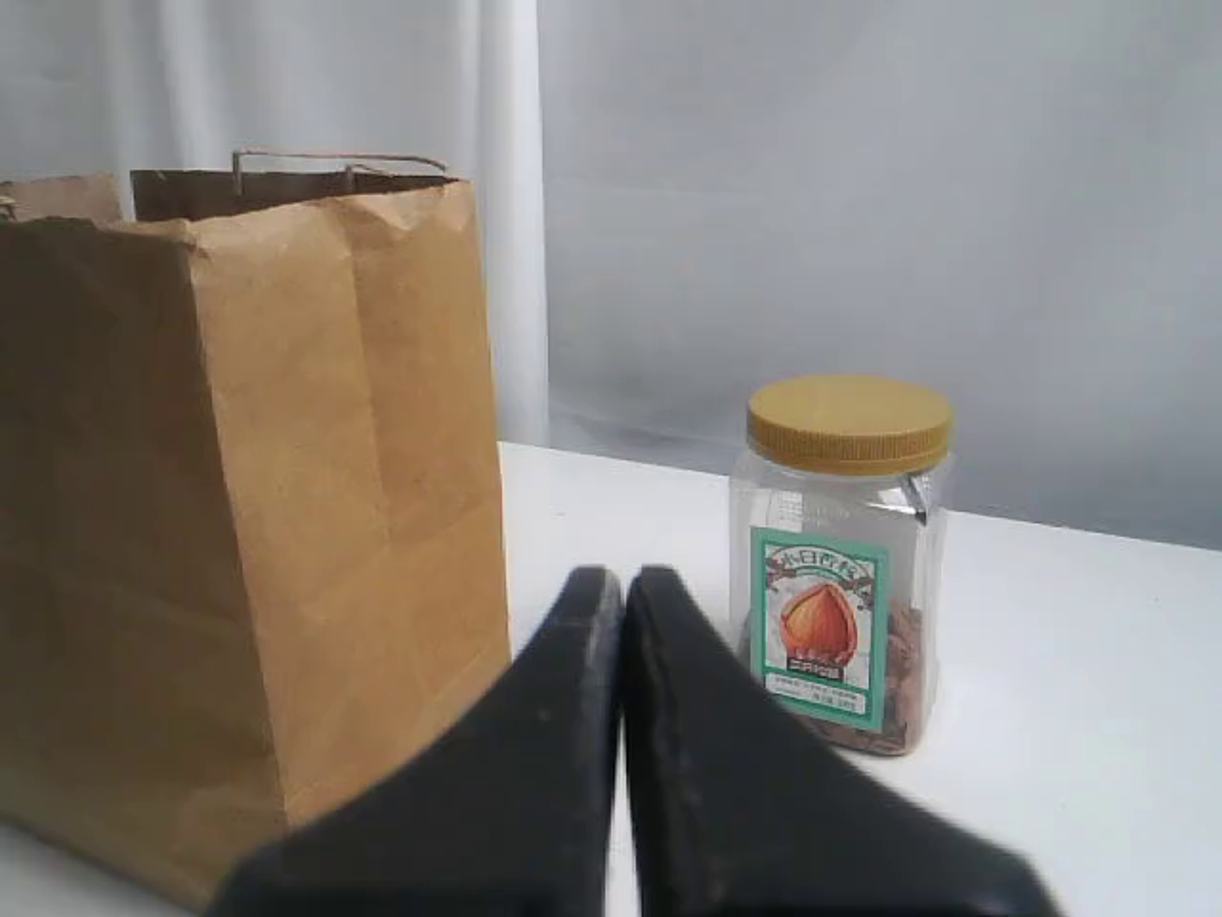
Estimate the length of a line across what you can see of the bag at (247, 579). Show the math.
Physical size: about 21.8 cm
Opposite edges: (230, 216), (260, 840)
Size in the image = sqrt((260 - 230)^2 + (840 - 216)^2) = 625 px
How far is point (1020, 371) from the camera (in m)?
0.758
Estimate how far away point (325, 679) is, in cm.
33.7
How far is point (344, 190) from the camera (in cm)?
41.3
